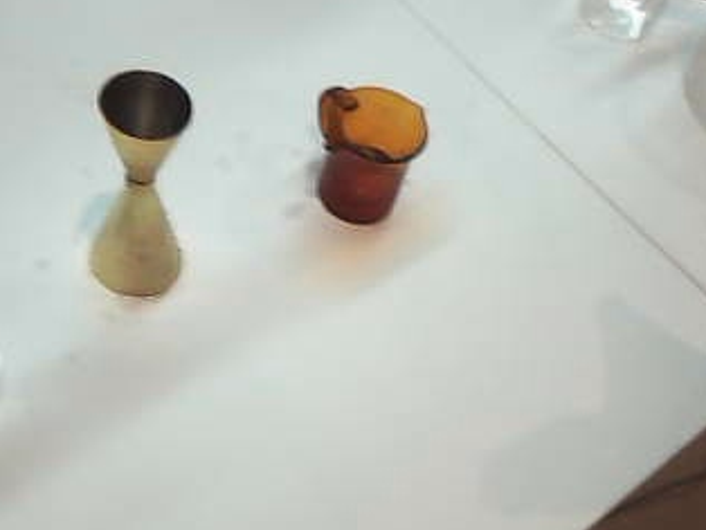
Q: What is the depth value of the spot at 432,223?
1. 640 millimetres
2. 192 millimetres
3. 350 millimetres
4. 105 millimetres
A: 1
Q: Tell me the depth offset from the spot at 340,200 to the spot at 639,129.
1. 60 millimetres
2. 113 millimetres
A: 2
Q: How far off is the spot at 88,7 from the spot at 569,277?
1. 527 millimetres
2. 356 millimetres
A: 2
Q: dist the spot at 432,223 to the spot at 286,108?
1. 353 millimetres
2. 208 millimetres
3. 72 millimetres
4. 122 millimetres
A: 4
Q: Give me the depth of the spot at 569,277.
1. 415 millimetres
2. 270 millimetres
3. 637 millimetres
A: 3
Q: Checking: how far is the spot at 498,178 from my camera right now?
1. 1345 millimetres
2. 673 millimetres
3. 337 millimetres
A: 2
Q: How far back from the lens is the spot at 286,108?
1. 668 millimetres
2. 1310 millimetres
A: 1
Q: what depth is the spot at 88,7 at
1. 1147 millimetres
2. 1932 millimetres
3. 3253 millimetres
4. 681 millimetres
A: 4
